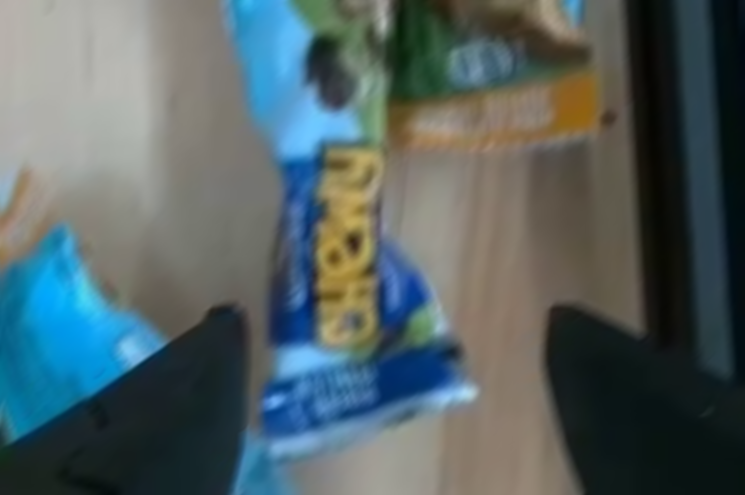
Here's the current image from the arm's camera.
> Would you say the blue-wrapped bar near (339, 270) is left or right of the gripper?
left
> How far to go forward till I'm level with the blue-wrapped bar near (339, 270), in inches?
around 0.4 in
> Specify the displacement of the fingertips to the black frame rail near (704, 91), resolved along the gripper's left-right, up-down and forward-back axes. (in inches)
right 2.2 in; up 1.2 in; forward 1.5 in
